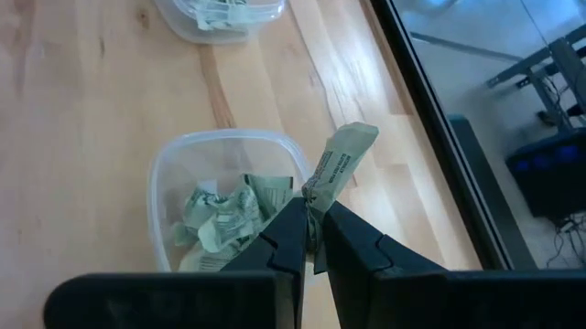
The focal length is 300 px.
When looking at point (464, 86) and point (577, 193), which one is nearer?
point (577, 193)

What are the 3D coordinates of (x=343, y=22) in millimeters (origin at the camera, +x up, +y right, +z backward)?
(159, 59, -336)

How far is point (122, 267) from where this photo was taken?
0.509 ft

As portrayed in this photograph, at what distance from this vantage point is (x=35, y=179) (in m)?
0.15

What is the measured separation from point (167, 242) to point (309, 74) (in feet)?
0.62

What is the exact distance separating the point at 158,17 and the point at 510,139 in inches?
110.84

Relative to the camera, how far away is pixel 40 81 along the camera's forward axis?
6.65 inches

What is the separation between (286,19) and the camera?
291mm

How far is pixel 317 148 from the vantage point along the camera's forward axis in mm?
249

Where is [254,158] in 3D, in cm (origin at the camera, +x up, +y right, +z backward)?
(0.2, -2.1, -17.1)

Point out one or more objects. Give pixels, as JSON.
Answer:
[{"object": "smaller square bin", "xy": [175, 169]}]

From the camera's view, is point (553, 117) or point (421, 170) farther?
point (553, 117)

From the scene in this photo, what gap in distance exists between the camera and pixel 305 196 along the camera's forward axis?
4.04 inches

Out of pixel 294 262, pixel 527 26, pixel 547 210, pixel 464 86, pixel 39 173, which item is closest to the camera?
pixel 294 262

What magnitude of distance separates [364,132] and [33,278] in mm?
162

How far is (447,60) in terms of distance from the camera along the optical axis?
2354 millimetres

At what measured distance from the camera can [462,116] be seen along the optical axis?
6.983 feet

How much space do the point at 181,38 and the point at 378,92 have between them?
20.0 cm
